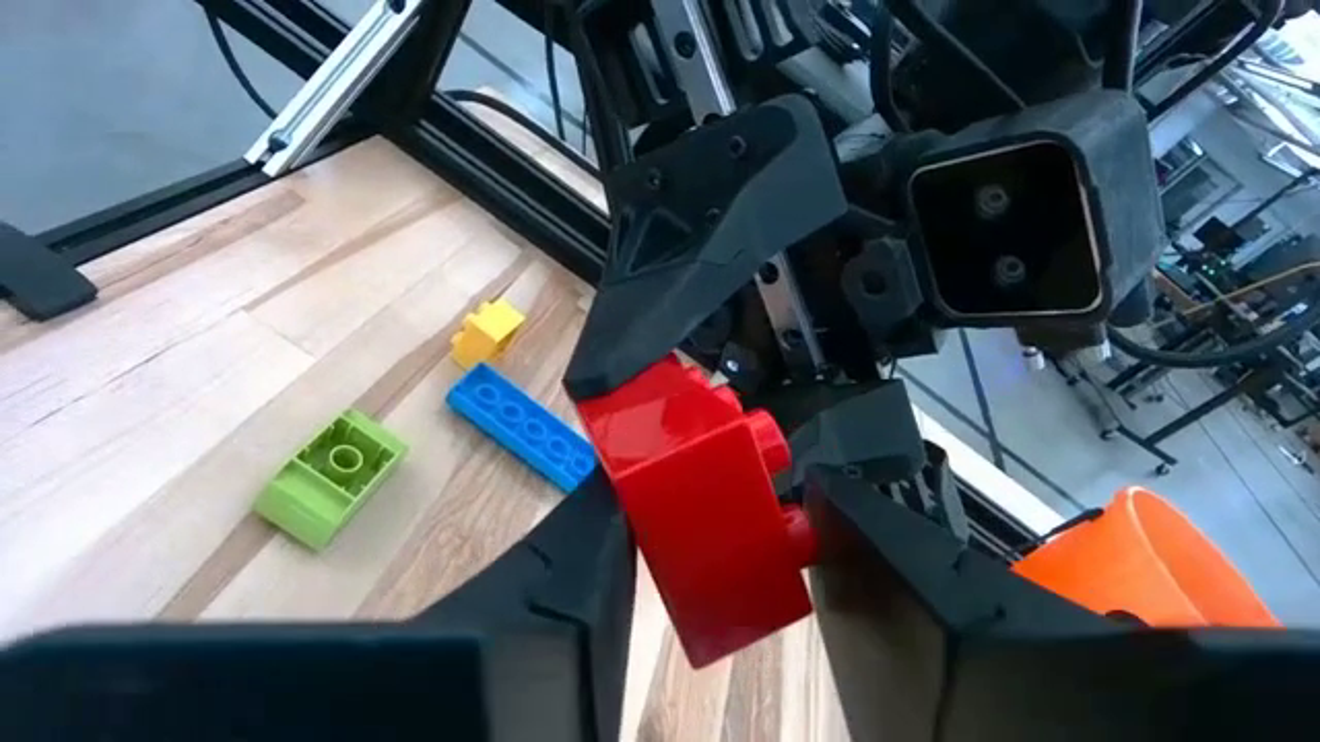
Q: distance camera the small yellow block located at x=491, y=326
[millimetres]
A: 371 mm
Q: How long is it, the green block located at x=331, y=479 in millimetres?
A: 58 mm
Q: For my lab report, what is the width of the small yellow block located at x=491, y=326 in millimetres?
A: 29 mm
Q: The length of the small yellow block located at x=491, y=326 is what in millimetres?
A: 46 mm
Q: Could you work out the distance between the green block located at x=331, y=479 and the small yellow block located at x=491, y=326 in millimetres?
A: 125 mm
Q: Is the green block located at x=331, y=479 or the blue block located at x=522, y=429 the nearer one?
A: the green block
